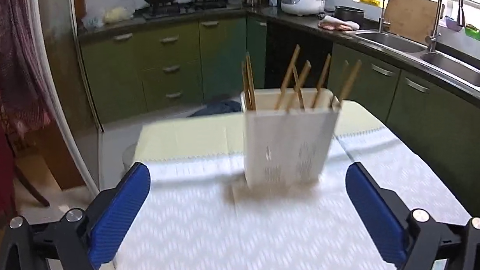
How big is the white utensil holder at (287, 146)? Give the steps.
True size: about 13.7 cm
Opposite edges: (243, 139), (333, 134)
Size in the image = sqrt((333 - 243)^2 + (139 - 134)^2) = 90 px
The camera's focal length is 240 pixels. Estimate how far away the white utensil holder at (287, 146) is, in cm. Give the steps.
Depth = focal length * true size / size in the image = 240 * 13.7 / 90 = 36.5 cm
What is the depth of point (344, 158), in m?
0.46
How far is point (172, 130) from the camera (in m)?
0.54
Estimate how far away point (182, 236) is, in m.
0.30
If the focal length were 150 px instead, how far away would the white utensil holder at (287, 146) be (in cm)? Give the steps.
Depth = focal length * true size / size in the image = 150 * 13.7 / 90 = 22.8 cm
